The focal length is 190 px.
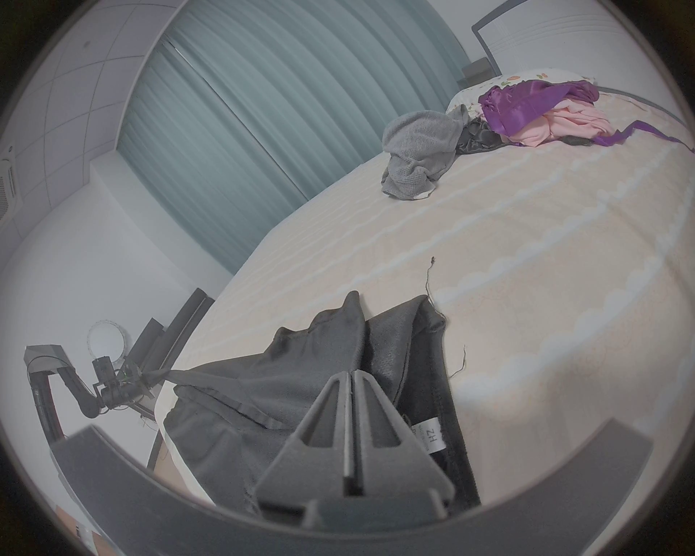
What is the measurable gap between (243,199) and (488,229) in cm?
199.4

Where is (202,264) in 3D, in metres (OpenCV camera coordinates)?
(-1.878, -0.186, 2.064)

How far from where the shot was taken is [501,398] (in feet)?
0.25

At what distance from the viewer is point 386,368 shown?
11.1cm

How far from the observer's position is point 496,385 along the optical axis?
83mm

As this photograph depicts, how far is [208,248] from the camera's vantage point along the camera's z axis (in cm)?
210.9

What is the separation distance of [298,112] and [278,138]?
0.847ft

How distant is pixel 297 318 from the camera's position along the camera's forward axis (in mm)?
264

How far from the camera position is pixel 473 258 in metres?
0.15

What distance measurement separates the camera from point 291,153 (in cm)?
128.4

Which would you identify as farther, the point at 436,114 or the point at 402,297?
the point at 436,114

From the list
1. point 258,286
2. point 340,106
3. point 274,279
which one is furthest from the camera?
point 340,106

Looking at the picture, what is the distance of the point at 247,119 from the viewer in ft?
3.54

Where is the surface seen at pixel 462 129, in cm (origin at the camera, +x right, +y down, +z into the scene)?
(24.6, -31.9, 29.4)

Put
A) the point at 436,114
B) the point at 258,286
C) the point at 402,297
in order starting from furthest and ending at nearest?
the point at 258,286 > the point at 436,114 > the point at 402,297

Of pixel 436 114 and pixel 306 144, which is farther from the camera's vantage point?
pixel 306 144

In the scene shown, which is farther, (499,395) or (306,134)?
(306,134)

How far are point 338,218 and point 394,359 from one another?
0.43m

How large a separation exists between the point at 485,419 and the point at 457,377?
32 millimetres

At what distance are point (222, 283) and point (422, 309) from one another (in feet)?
9.05

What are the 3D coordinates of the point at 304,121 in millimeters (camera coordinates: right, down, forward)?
(-311, -1148, 1102)

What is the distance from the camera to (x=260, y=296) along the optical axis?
0.44 meters

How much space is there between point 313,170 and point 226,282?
75.58 inches
